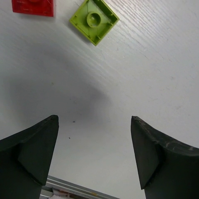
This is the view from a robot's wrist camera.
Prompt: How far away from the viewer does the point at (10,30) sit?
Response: I'd say 6.1 in.

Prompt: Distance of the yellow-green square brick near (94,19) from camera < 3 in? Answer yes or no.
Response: No

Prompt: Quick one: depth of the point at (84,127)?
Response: Roughly 8.7 in.

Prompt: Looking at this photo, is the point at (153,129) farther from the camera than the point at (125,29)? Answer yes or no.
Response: No

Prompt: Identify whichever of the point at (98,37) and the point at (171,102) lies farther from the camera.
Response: Farther: the point at (171,102)

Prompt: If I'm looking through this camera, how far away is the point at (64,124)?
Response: The camera is 8.4 in from the point at (64,124).

